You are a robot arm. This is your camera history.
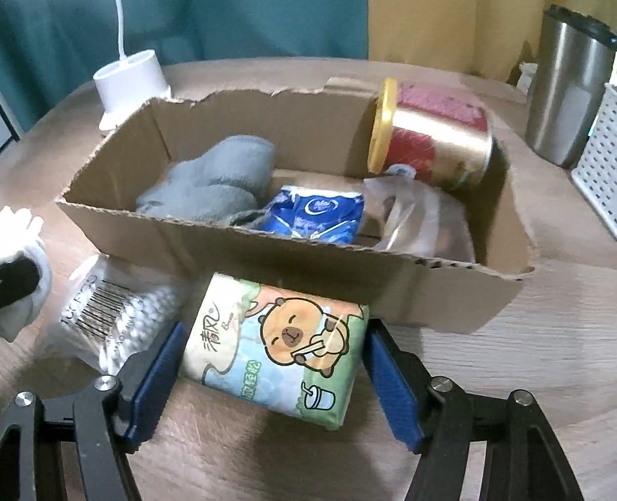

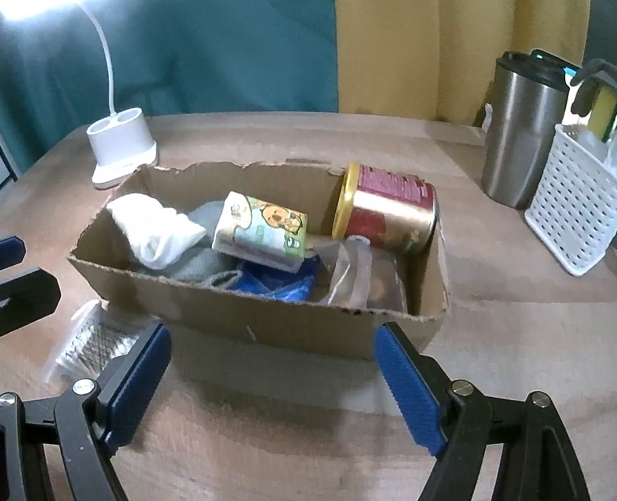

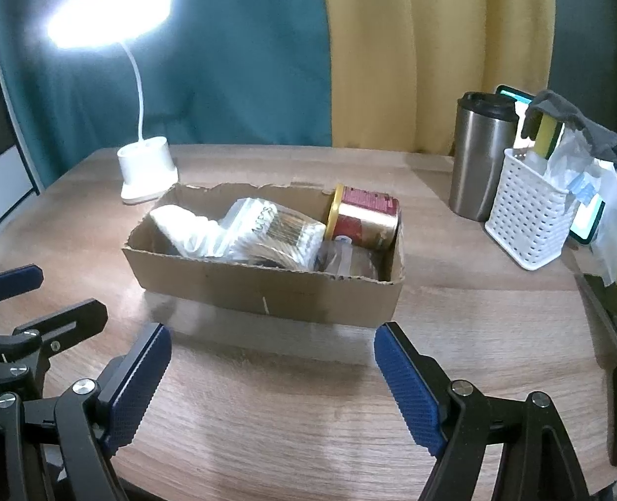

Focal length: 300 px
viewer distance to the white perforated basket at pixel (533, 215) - 27cm.
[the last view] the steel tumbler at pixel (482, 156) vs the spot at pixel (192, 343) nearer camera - The spot at pixel (192, 343).
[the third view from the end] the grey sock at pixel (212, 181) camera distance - 18cm.
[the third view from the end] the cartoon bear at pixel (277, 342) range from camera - 10cm.
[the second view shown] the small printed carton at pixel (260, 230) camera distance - 21cm.
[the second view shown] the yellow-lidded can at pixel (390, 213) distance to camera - 18cm.
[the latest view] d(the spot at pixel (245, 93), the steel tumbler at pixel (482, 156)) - 42cm.
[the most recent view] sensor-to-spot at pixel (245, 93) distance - 51cm.
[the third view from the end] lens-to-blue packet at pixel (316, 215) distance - 18cm.
